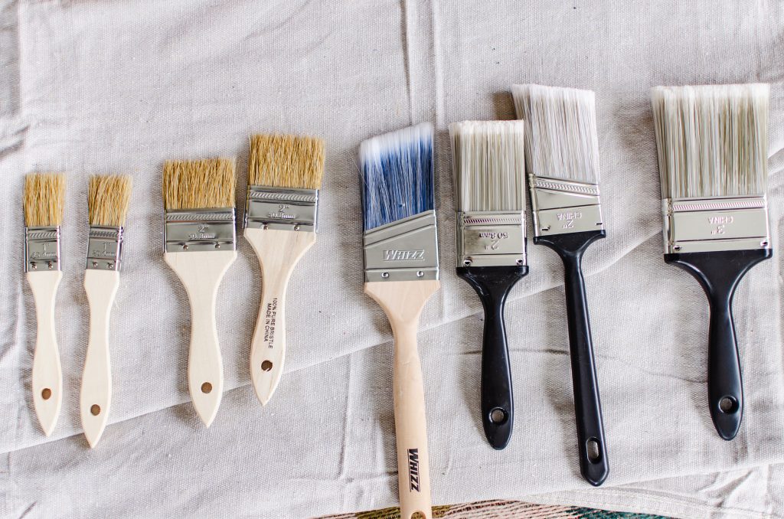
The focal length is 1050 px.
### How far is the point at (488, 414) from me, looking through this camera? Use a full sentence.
The point at (488, 414) appears at a camera distance of 77.0 centimeters.

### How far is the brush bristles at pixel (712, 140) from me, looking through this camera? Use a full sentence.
The brush bristles at pixel (712, 140) appears at a camera distance of 77.6 centimeters.

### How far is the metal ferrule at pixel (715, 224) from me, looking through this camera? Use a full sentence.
The metal ferrule at pixel (715, 224) appears at a camera distance of 76.9 centimeters.

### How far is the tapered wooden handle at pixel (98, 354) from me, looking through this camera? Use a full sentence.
The tapered wooden handle at pixel (98, 354) appears at a camera distance of 78.7 centimeters.

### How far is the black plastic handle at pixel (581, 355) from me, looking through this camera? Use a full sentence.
The black plastic handle at pixel (581, 355) appears at a camera distance of 76.2 centimeters.

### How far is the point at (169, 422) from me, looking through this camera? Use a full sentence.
The point at (169, 422) appears at a camera distance of 79.4 centimeters.

